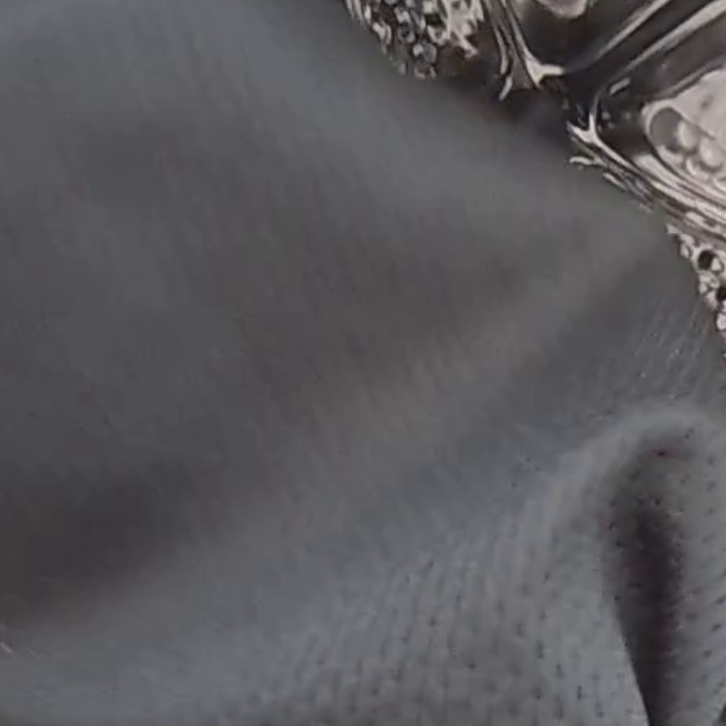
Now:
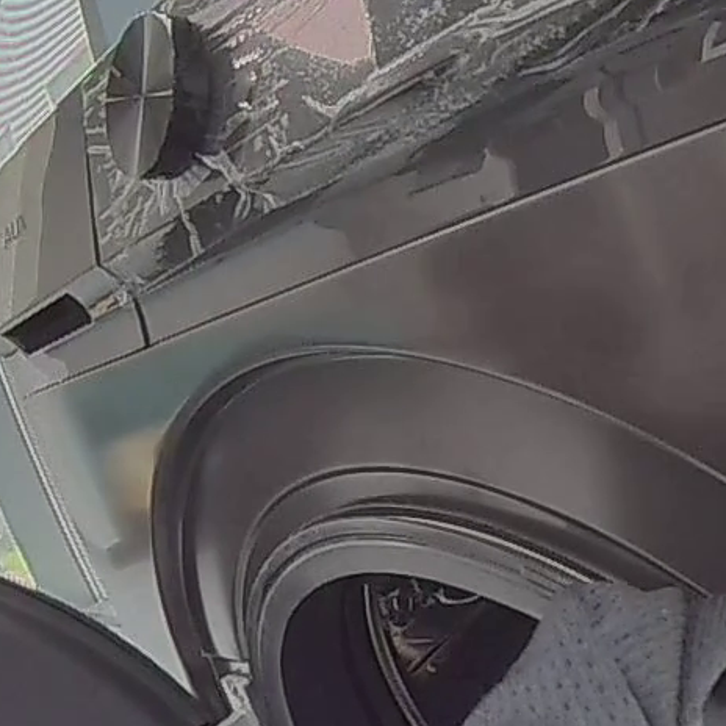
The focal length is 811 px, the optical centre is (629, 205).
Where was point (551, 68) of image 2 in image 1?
out of view
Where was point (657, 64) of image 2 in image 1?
out of view
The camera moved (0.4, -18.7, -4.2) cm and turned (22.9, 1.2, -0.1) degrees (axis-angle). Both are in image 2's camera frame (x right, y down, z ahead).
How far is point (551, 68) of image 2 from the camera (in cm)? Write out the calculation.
Match in image 1: out of view, so can't triangulate
Estimated depth ≈ 19.3 cm
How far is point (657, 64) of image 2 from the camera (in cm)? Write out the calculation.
Match in image 1: out of view, so can't triangulate
Estimated depth ≈ 18.3 cm
